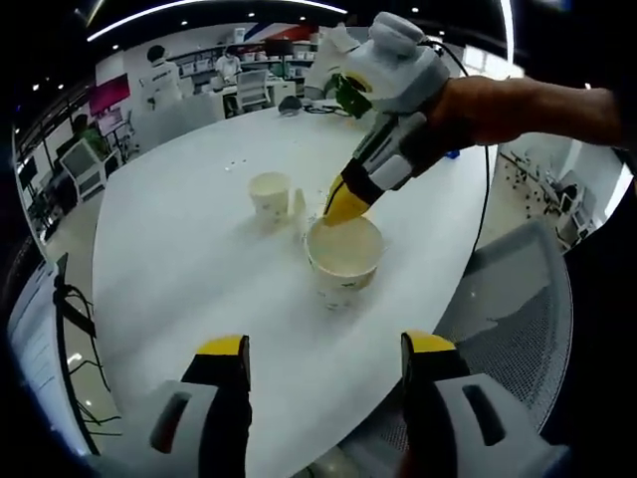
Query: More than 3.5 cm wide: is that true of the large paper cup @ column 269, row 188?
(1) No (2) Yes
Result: 2
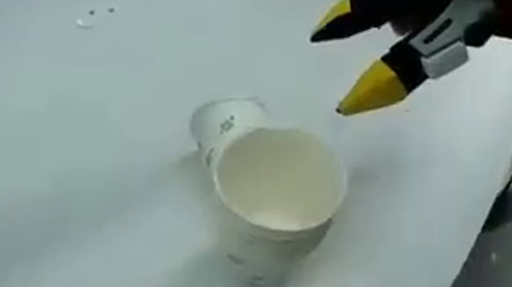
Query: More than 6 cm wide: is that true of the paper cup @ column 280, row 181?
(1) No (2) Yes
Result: 2
